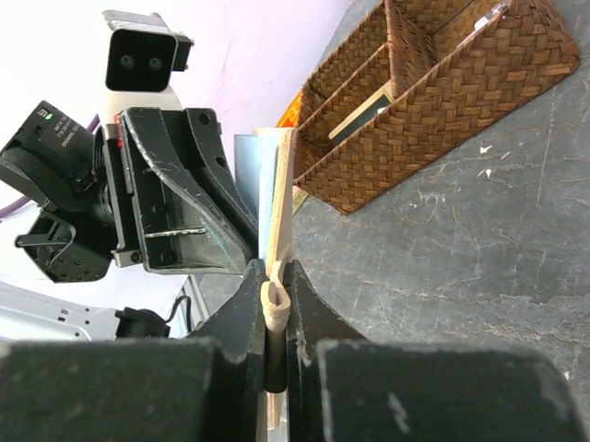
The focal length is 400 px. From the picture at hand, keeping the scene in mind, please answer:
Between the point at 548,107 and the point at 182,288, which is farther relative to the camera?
the point at 182,288

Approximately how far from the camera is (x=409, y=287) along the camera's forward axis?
13.23 inches

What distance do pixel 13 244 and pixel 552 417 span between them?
40.3cm

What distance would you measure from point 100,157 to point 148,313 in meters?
0.338

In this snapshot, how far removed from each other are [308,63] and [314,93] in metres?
0.344

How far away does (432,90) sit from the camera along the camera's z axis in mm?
316

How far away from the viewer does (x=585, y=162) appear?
0.852 feet

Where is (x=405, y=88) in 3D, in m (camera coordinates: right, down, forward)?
(0.096, -0.116, 0.352)

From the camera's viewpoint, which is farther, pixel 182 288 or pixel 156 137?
pixel 182 288

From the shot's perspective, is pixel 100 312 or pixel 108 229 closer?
pixel 108 229

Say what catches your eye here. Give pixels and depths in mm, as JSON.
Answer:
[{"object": "wicker basket", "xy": [446, 102], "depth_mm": 322}]

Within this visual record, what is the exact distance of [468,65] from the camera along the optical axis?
297 millimetres

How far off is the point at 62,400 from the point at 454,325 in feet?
0.962

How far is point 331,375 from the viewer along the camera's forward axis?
0.107 ft

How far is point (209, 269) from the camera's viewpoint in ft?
0.704

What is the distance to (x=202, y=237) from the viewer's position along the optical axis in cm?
21.9

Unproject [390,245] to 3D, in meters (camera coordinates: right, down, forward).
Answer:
(0.090, 0.023, 0.379)

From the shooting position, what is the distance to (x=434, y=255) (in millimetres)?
329
